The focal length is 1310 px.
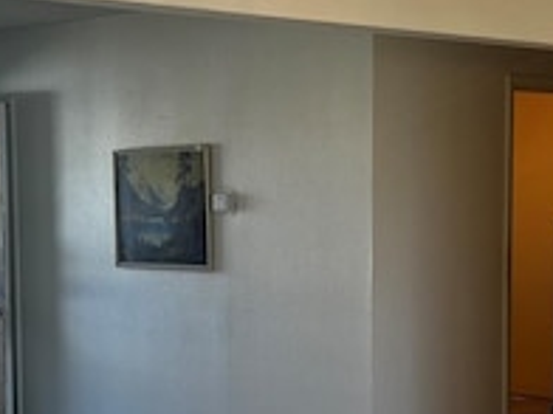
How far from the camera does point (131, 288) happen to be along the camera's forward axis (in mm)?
6647

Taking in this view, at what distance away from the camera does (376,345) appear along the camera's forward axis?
216 inches

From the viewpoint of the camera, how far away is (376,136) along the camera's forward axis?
5.45 meters

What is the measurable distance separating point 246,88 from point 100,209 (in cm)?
127

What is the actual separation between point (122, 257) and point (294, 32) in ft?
5.26

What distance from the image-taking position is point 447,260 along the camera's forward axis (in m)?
5.75

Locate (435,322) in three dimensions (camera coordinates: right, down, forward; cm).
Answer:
(70, 51, 571)

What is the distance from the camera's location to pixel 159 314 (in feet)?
21.2

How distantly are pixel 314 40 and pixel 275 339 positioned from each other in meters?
1.34

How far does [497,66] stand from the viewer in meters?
5.94

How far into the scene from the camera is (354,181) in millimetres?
5523

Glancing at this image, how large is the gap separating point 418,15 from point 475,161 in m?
2.06

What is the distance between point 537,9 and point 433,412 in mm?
2095

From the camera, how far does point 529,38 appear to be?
4.27 meters

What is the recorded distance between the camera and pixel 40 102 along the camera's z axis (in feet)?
23.7

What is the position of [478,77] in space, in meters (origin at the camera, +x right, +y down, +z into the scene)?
(0.89, -0.57, 5.86)

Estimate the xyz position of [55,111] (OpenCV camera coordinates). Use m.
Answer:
(-1.20, -0.51, 7.11)
